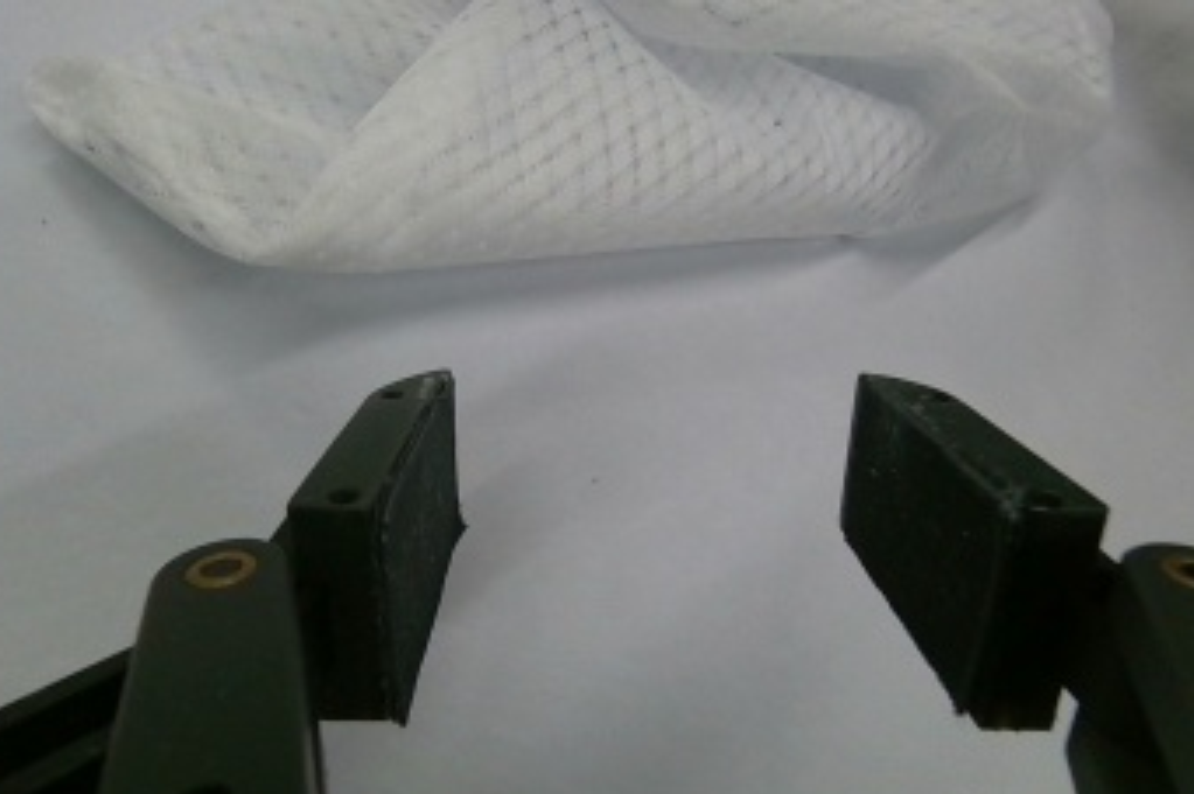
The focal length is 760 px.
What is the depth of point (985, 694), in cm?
7.6
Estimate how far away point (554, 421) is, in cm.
15.1
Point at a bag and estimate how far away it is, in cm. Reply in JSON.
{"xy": [589, 131], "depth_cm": 14.7}
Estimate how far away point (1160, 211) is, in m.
0.252
